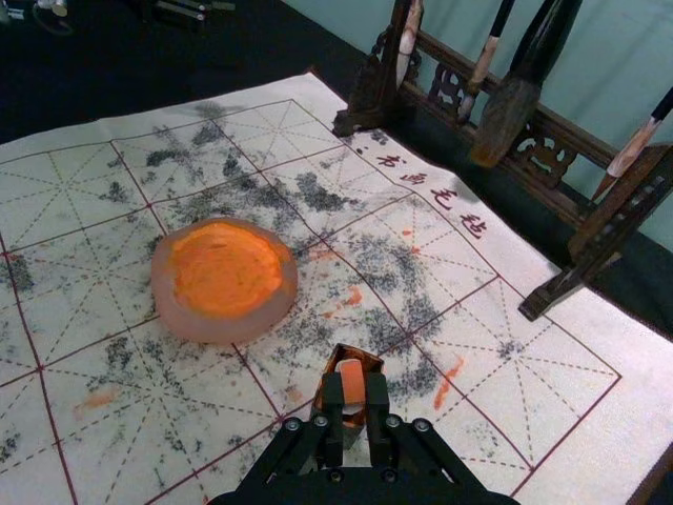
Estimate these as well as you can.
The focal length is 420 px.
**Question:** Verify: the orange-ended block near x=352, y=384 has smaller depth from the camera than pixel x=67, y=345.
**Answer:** yep

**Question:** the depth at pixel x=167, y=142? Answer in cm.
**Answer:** 38.5

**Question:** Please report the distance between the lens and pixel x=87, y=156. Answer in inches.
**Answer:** 14.0

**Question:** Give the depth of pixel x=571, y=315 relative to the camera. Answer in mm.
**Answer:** 297

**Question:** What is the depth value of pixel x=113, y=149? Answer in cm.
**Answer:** 36.6

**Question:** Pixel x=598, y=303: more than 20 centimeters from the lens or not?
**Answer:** yep

